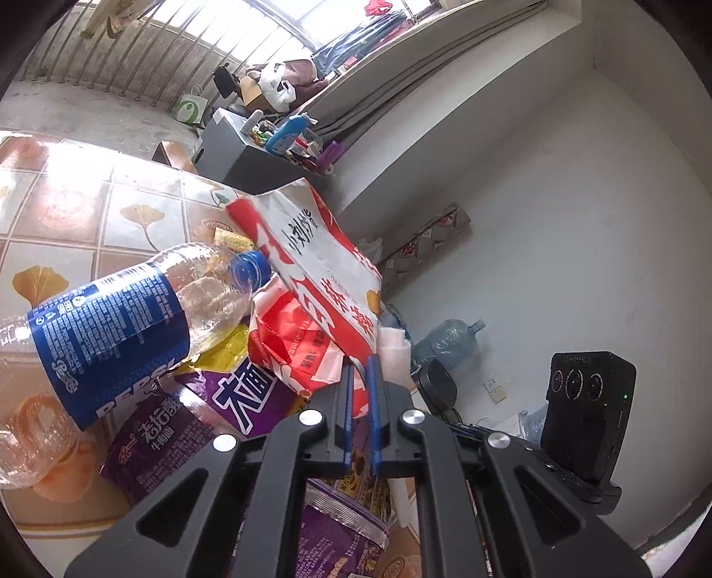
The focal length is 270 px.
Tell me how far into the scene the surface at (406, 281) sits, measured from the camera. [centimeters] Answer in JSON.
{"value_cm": 179.5}

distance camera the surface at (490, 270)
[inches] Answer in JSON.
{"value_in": 59.7}

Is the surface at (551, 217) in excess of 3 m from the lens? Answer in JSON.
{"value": false}

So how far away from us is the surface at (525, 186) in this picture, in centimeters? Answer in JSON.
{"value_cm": 137.3}

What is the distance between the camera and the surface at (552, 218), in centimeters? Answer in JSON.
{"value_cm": 129.3}

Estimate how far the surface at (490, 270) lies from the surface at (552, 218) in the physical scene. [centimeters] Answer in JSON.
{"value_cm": 53.3}

